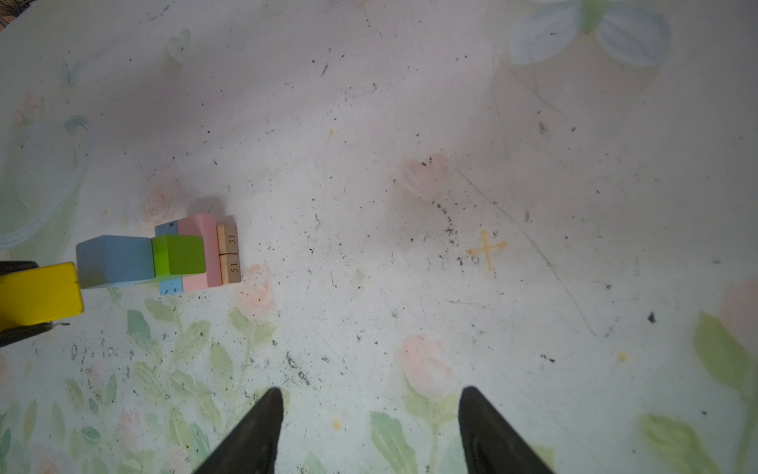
- Is the pink brick near (x=198, y=224) to the gripper's left or to its right?
= left
- how far is the green brick near (x=177, y=251) off the gripper centerline, left or right (cm)? Roughly is fine.
= 15 to the left
- How much approach distance remains between the fingertips and the blue cube near (x=114, y=259) (cm)? Roughly is fine. Digits only.
= 10
- Determine whether the blue cube near (x=114, y=259) is positioned to the right of the gripper in the frame.
= Nope.
